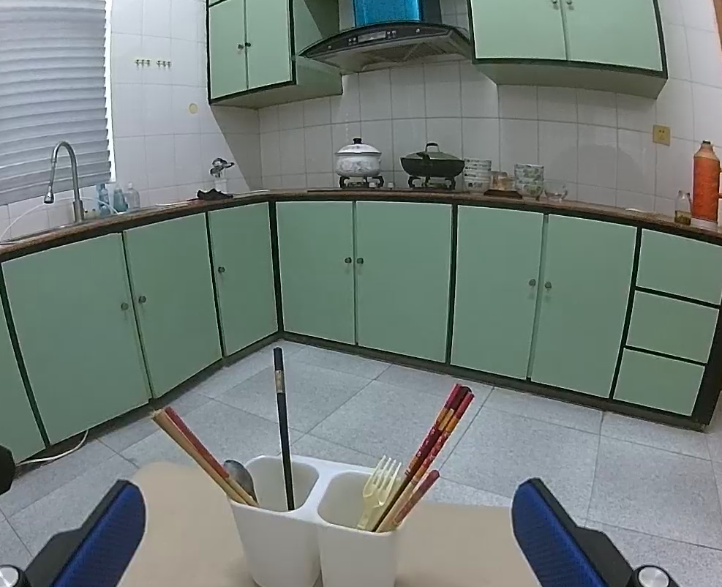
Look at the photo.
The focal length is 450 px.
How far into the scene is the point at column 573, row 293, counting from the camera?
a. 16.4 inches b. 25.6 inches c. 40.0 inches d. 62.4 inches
d
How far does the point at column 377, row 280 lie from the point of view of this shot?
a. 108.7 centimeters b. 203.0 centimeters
b
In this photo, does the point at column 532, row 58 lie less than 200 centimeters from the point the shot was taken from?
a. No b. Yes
b
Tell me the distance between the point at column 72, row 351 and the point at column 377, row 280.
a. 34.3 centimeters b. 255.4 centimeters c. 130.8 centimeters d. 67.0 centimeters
c
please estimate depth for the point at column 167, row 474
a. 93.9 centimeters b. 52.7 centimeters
b
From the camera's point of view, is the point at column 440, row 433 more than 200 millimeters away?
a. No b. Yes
b
